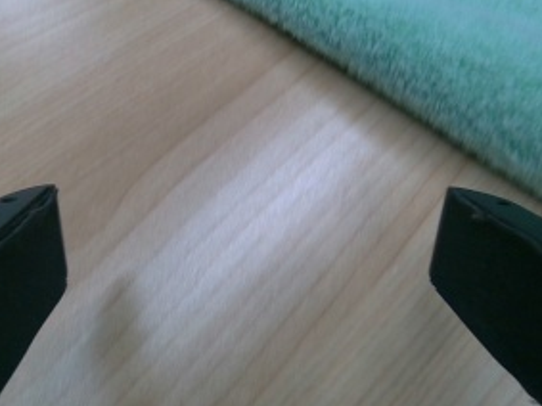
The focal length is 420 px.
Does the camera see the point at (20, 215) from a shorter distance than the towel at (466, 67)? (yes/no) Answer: Yes
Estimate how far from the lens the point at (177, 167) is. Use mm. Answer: Looks like 136 mm.
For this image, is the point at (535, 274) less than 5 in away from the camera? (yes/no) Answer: Yes
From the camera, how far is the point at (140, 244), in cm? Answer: 12.3 cm or so.
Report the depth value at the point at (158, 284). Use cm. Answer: 11.8 cm from the camera.
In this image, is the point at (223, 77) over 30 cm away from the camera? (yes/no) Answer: No
